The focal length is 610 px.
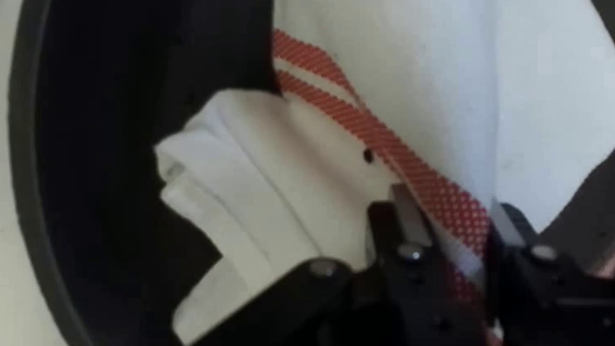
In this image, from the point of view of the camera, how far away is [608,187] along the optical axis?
0.918 feet

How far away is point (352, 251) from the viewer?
0.536 feet

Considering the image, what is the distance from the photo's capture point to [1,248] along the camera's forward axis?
24.1 cm

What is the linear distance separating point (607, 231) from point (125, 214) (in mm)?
219

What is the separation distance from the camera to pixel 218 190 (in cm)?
18.1

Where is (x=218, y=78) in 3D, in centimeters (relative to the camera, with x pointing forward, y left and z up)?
(23.6, 3.4, 3.7)

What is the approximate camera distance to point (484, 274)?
0.139 m

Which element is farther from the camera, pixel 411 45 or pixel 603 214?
pixel 603 214

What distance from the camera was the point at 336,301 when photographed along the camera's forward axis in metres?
0.114

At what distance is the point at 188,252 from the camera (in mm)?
244

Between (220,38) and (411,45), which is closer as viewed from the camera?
(411,45)

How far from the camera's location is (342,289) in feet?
0.382

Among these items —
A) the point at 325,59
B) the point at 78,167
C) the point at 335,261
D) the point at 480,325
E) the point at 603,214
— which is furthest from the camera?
the point at 603,214

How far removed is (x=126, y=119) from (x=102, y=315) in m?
0.069

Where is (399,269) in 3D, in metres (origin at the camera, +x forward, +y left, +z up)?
(0.125, -0.019, -0.020)

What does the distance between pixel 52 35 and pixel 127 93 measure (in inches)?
1.78

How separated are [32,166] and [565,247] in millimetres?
230

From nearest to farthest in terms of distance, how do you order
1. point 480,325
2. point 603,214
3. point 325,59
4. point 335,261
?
point 480,325 → point 335,261 → point 325,59 → point 603,214

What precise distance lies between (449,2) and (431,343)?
3.34 inches

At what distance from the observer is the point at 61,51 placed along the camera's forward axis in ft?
0.606

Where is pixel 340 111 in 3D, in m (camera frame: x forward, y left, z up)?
(0.165, -0.009, 0.017)

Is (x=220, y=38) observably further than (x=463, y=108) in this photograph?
Yes

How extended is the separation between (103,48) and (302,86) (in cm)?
7.6
